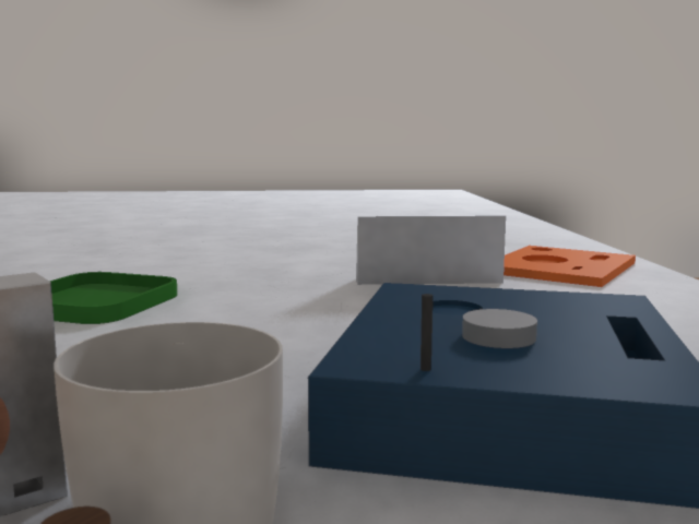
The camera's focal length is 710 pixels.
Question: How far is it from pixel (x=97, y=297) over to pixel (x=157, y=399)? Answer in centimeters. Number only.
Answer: 41.8

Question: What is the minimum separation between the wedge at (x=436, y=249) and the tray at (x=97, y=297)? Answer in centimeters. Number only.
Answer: 16.6

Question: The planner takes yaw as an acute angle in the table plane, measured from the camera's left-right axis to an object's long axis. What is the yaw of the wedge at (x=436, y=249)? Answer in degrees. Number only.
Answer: 3

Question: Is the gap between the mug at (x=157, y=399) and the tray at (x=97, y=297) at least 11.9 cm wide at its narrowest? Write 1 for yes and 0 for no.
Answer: 1

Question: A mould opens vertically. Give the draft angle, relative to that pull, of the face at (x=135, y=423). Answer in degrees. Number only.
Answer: 1

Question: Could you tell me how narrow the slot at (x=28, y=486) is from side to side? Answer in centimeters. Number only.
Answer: 0.6

